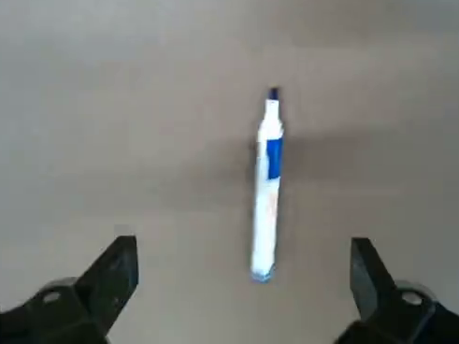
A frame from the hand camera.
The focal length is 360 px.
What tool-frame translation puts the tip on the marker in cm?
right 0.8; up 0.0; forward 8.4
